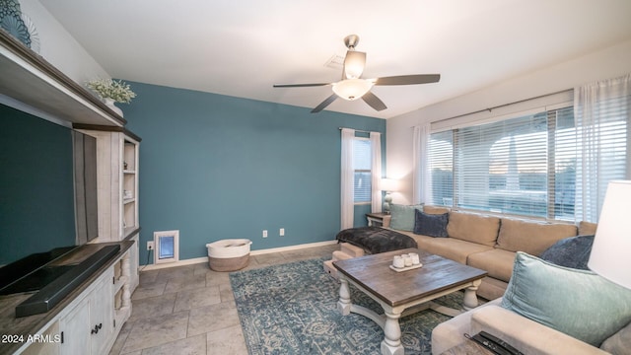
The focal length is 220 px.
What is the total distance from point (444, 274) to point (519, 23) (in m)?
2.22

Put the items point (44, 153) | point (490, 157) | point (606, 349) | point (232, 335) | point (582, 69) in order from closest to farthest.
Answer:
point (606, 349)
point (44, 153)
point (232, 335)
point (582, 69)
point (490, 157)

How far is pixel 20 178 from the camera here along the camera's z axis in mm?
1213

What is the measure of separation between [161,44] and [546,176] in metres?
4.57

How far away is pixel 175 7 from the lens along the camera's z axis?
1.71 m

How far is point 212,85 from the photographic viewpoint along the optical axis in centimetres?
314

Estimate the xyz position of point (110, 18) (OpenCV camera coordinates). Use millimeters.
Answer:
(-1689, -1315, 1828)

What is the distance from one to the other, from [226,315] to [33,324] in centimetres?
141

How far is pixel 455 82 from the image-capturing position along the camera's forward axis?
118 inches

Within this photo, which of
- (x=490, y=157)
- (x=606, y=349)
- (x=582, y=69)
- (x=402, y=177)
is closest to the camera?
(x=606, y=349)

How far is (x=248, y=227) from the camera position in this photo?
3682 mm

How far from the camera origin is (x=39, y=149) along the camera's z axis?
1368 mm

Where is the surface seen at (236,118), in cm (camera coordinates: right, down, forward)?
(-129, -95, 359)

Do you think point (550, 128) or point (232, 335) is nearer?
point (232, 335)

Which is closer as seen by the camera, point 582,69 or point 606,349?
point 606,349

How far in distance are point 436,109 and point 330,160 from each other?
2.06m

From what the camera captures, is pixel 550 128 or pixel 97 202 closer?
pixel 97 202

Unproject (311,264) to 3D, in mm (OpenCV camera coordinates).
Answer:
(-65, 1284, 3258)

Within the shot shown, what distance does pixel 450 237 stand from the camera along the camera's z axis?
10.4 feet

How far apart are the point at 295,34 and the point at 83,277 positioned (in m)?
2.31

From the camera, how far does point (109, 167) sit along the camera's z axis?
6.79 ft

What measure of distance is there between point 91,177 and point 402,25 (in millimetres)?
2980

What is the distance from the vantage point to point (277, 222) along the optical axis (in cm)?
389
